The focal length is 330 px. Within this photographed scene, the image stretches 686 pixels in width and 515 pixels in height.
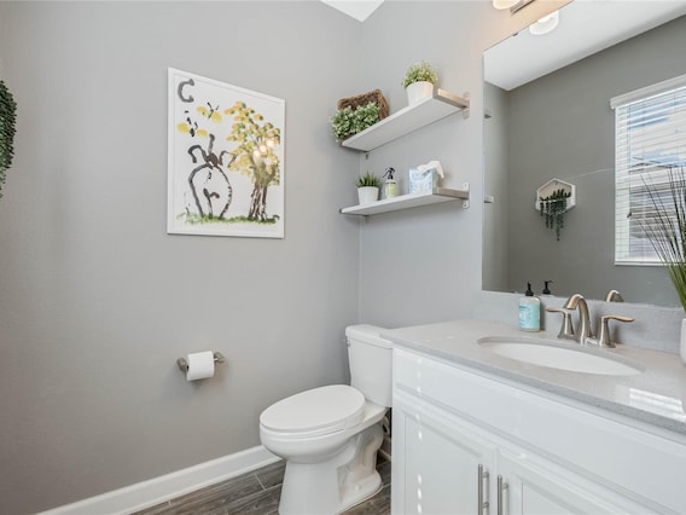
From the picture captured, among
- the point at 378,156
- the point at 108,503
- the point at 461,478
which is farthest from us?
the point at 378,156

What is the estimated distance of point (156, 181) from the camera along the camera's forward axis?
5.29ft

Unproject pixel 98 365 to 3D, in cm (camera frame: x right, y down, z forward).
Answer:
(-108, 48, 149)

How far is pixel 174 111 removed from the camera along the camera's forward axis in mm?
1646

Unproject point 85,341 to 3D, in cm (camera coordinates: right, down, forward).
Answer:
(-112, 37, 147)

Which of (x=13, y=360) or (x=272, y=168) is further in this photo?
(x=272, y=168)

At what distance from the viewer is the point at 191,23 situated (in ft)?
5.60

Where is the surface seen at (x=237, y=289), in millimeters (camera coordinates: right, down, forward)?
(-574, 174, 1825)

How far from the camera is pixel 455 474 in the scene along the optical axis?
101 cm

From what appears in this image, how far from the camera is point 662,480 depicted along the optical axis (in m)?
0.61

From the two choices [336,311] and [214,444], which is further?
[336,311]

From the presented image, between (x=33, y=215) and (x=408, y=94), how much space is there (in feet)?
5.66

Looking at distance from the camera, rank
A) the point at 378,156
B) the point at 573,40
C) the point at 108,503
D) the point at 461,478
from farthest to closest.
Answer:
1. the point at 378,156
2. the point at 108,503
3. the point at 573,40
4. the point at 461,478

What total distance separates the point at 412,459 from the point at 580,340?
701 millimetres

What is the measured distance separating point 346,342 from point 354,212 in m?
0.85

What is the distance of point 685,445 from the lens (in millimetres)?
594

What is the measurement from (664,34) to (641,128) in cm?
29

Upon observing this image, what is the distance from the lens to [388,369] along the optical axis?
167cm

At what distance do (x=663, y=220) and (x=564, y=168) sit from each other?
37 centimetres

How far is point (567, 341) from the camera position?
114cm

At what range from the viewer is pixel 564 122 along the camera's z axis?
1283 millimetres

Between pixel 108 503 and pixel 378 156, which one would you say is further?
pixel 378 156

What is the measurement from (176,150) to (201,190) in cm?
21
